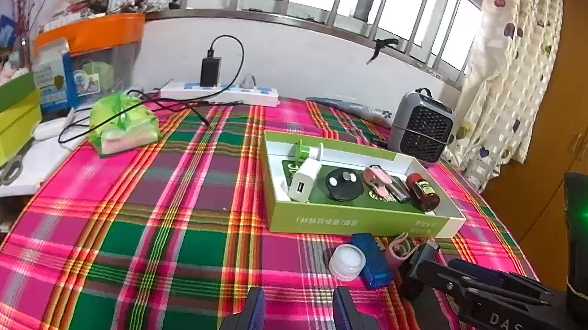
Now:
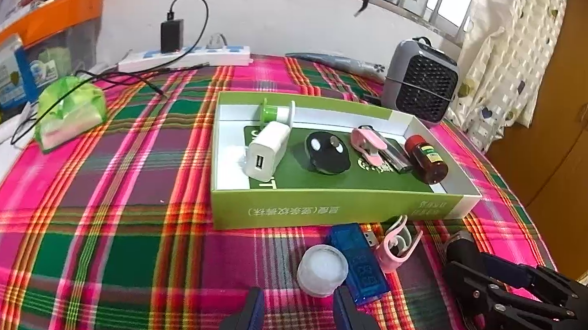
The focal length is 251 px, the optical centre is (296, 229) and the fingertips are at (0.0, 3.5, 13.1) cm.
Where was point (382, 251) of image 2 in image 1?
[388, 252]
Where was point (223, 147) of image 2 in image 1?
[272, 174]
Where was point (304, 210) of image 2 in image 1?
[334, 221]
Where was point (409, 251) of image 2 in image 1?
[408, 254]
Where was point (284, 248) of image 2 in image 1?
[319, 247]
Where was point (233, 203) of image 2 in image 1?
[287, 212]
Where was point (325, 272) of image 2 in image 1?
[350, 262]
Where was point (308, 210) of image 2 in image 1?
[337, 221]
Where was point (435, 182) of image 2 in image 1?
[429, 209]
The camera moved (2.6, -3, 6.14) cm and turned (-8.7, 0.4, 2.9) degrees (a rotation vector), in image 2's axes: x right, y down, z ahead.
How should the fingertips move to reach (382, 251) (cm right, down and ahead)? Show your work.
In image 1: (388, 252)
Lens distortion: small
Without the rotation = (388, 252) rotated by (8.7, -0.4, -2.9) degrees = (386, 209)
Shift in y = 209 - 251 = -42 px
Pixels from centre = 209 - 229 = -20 px
Depth = (focal length · move down - pixels from centre · move ahead) / shift = (251 · (-3) - (-20) · 6.14) / (-42) = (-753 - (-122.8)) / (-42) = -630.2 / (-42) = 15.0 cm
Right of the camera ≈ 5.4 cm
Down from the camera ≈ 1.4 cm
Offset = (right, down, depth) - fingertips = (5.4, 1.4, 15.0) - (0.0, 3.5, 13.1) = (5.4, -2.1, 1.9) cm
Between the fingers? no
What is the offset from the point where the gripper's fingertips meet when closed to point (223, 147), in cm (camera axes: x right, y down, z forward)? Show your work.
In image 1: (272, 174)
Lens distortion: too large to triangulate
Estimated depth ≈ 20.6 cm
Right of the camera ≈ -6.4 cm
Down from the camera ≈ -7.2 cm
Offset = (right, down, depth) - fingertips = (-6.4, -7.2, 20.6) - (0.0, 3.5, 13.1) = (-6.4, -10.7, 7.5) cm
Between the fingers? no
